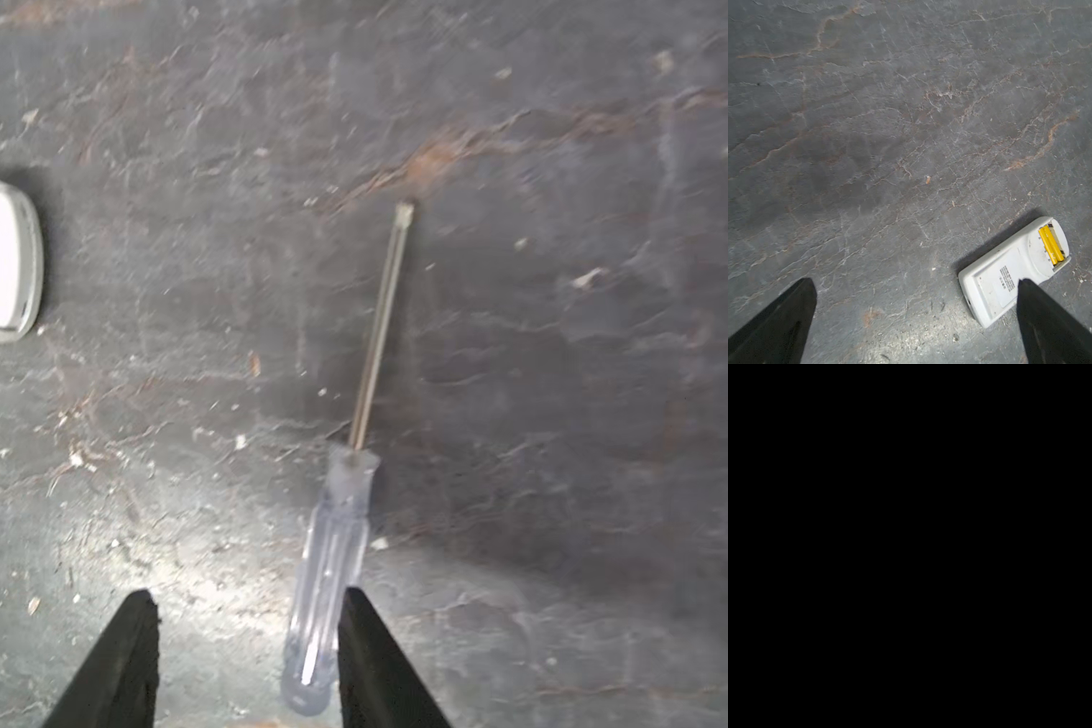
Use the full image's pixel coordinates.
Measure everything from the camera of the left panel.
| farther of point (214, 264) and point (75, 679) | Point (214, 264). |
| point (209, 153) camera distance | 0.160 m. |
